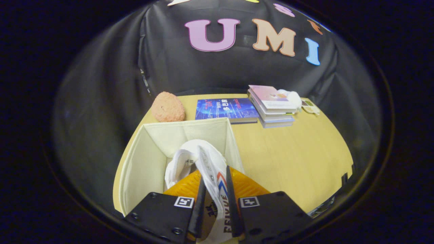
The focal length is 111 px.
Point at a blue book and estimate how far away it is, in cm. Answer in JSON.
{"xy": [225, 109], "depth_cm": 46.8}
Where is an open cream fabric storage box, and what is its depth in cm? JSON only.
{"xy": [142, 162], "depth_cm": 18.1}
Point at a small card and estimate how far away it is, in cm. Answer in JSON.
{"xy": [310, 107], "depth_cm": 54.7}
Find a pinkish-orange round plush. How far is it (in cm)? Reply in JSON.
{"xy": [168, 107], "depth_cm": 40.3}
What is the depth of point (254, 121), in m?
0.45
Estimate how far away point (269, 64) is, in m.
0.58
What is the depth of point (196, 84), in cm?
68.2
